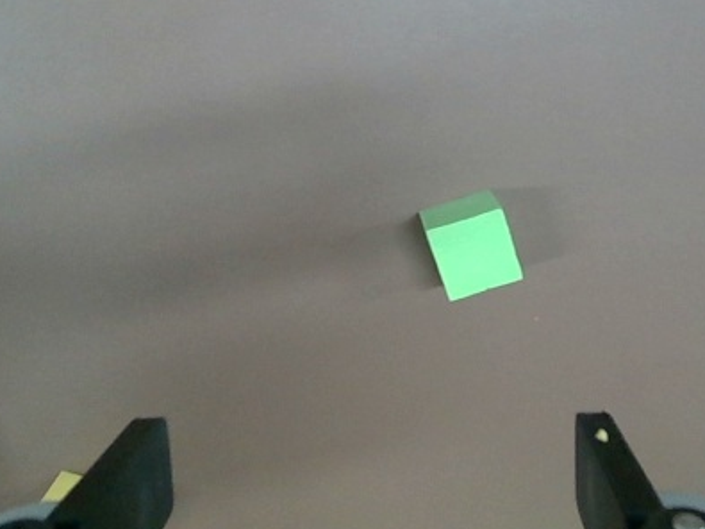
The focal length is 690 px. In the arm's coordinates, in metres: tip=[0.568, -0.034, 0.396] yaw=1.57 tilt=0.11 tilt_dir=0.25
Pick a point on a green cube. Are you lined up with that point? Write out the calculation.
Green cube: at (470, 233)
Where the gripper would land: (387, 139)
Offset right in the image: about 0.060 m
Offset up in the image: about -0.063 m
Image right, in the arm's axes = (cos(yaw), sin(yaw)) = (cos(1.57), sin(1.57)) = (0.001, 1.000)
Image up, in the arm's axes = (-sin(yaw), cos(yaw)) = (-1.000, 0.001)
Move = offset right * image right + offset up * image up = 0.060 * (0.001, 1.000) + (-0.063) * (-1.000, 0.001) = (0.063, 0.060) m
Goal = tip + move = (0.568, -0.034) + (0.063, 0.060) = (0.631, 0.026) m
Length of the move = sqrt(0.063^2 + 0.060^2) = 0.087 m
Lined up (within 0.02 m)? 0.087 >= 0.02, so no
